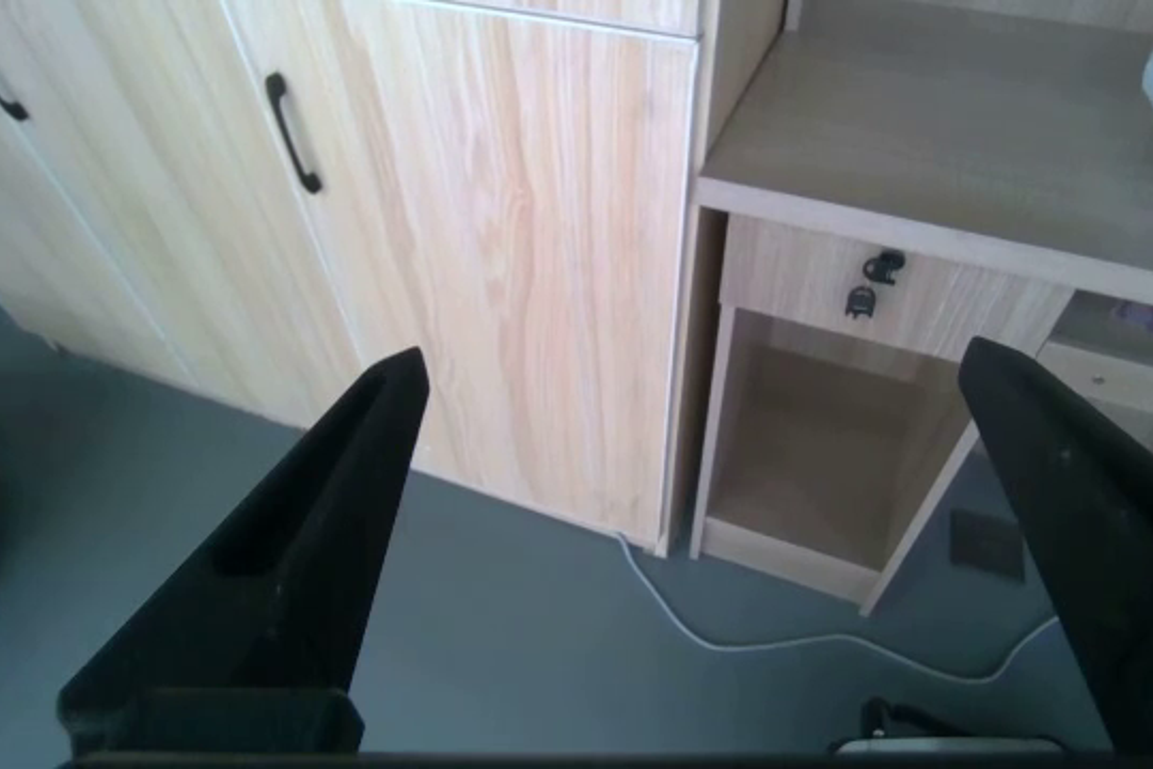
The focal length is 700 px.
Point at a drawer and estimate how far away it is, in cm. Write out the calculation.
Pixel: (951, 302)
Edges: (727, 261), (1046, 332)
Size in pixels = sqrt((1046 - 727)^2 + (332 - 261)^2) = 327 px
Physical size: about 28.6 cm
Distance = focal length * physical size / size in pixels = 700 * 28.6 / 327 = 61.2 cm
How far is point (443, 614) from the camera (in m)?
1.131
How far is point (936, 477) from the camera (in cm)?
82.5
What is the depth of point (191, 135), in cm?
81.3
